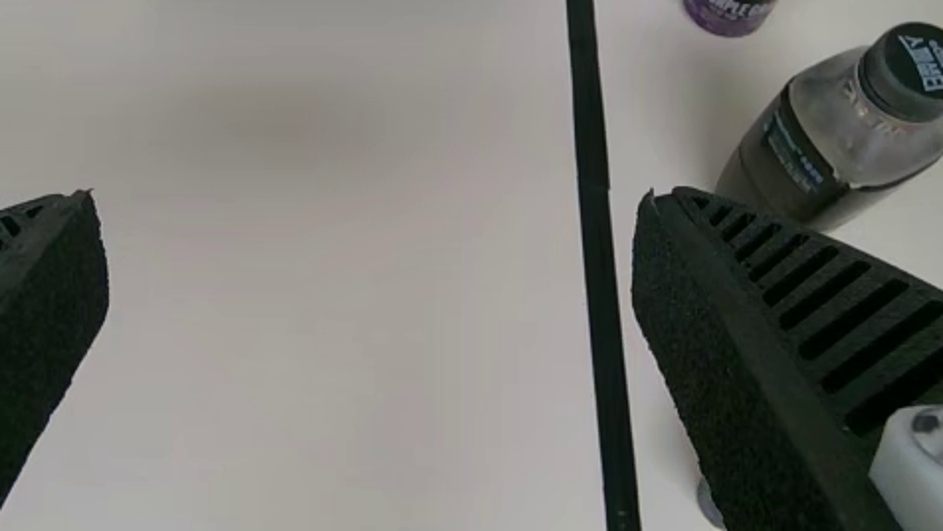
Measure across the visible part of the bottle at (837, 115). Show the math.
Physical span ≈ 6.5 cm
Edges: (807, 70), (889, 192)
Apparent span = √((889 − 807)² + (192 − 70)²) = 147 px
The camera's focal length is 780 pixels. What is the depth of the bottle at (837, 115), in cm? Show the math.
Depth = focal length × physical span / apparent span = 780 × 6.5 / 147 = 34.5 cm
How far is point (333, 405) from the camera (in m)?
0.414
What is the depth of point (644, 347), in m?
0.430
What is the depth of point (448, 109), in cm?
49.0
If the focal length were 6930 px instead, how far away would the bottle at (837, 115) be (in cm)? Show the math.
Depth = focal length × physical span / apparent span = 6930 × 6.5 / 147 = 306.4 cm
